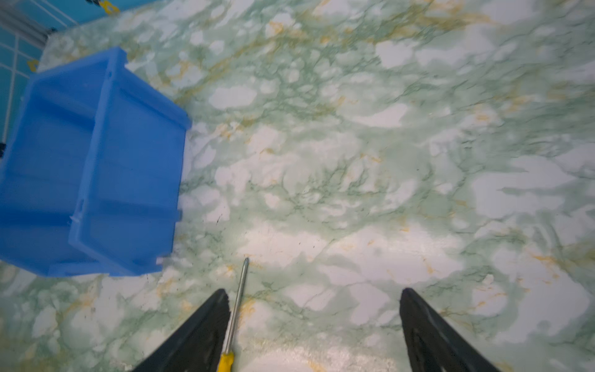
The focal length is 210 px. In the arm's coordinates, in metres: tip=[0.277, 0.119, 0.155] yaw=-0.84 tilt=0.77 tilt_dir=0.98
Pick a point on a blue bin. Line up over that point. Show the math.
Blue bin: at (91, 164)
Where the gripper would land: (336, 266)
Error right in the image ≈ -0.220 m
Error up in the image ≈ 0.090 m
Image right, in the arm's axes = (cos(yaw), sin(yaw)) = (cos(-0.84), sin(-0.84)) = (0.667, -0.745)
Image up, in the arm's axes = (-sin(yaw), cos(yaw)) = (0.745, 0.667)
Move = error right × image right + error up × image up = -0.220 × (0.667, -0.745) + 0.090 × (0.745, 0.667) = (-0.080, 0.224) m
Goal = tip + move = (0.277, 0.119) + (-0.080, 0.224) = (0.197, 0.343) m
Length of the move = √((-0.080)² + 0.224²) = 0.238 m
Lined up before moving (within 0.02 m)? 0.238 ≥ 0.02, so no
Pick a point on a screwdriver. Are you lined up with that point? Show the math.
Screwdriver: at (226, 360)
Where the gripper would land: (336, 266)
Error right in the image ≈ -0.125 m
Error up in the image ≈ -0.093 m
Image right, in the arm's axes = (cos(yaw), sin(yaw)) = (cos(-0.84), sin(-0.84)) = (0.667, -0.745)
Image up, in the arm's axes = (-sin(yaw), cos(yaw)) = (0.745, 0.667)
Move = error right × image right + error up × image up = -0.125 × (0.667, -0.745) + (-0.093) × (0.745, 0.667) = (-0.153, 0.031) m
Goal = tip + move = (0.277, 0.119) + (-0.153, 0.031) = (0.124, 0.150) m
Length of the move = √((-0.153)² + 0.031²) = 0.156 m
Lined up (within 0.02 m)? 0.156 ≥ 0.02, so no
